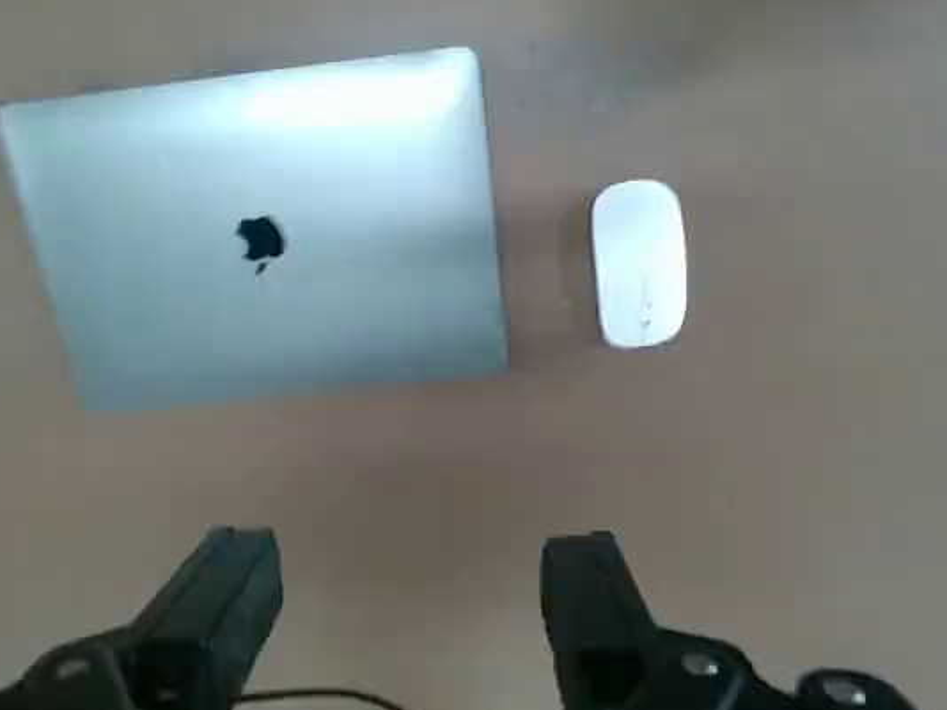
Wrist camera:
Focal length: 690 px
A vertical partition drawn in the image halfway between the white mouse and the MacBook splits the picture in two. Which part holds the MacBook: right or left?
left
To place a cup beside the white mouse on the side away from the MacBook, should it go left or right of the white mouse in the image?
right
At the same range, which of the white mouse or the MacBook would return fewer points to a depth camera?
the white mouse
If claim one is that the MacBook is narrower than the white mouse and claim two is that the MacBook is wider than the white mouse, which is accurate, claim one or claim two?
claim two
